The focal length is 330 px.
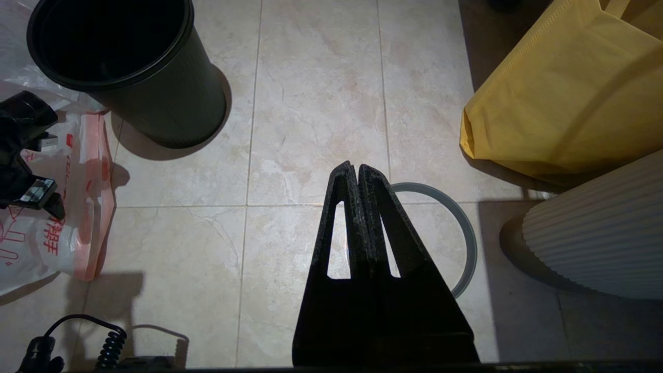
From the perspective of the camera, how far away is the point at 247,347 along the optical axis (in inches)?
23.25

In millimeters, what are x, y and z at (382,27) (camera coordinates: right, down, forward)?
(116, -381, 781)

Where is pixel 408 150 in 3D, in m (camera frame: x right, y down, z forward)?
(0.157, -0.079, 0.694)

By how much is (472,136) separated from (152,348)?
28.87 inches

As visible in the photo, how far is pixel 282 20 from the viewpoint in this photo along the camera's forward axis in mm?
789

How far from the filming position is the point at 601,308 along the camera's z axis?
60.7cm

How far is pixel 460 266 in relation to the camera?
0.628 meters

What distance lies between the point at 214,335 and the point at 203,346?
0.026 m

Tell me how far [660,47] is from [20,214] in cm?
95.3

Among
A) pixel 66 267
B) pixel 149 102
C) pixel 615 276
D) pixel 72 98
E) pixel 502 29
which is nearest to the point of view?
pixel 615 276

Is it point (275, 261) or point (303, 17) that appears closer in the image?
point (275, 261)

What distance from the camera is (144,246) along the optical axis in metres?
0.645

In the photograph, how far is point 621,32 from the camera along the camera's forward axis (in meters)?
0.375

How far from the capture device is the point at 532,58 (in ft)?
1.587

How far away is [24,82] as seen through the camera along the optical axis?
61.2 cm

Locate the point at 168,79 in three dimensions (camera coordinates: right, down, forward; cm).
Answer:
(-25.9, -17.2, 51.5)

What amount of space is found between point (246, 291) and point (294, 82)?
45.7cm

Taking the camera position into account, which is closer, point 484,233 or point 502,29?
point 484,233

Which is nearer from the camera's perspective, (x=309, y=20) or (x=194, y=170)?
(x=194, y=170)

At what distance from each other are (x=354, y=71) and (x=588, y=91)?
1.470 ft

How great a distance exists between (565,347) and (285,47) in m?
0.831

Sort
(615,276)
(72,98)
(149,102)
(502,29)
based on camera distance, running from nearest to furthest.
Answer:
(615,276) < (149,102) < (72,98) < (502,29)

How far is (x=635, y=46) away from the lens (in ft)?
1.230
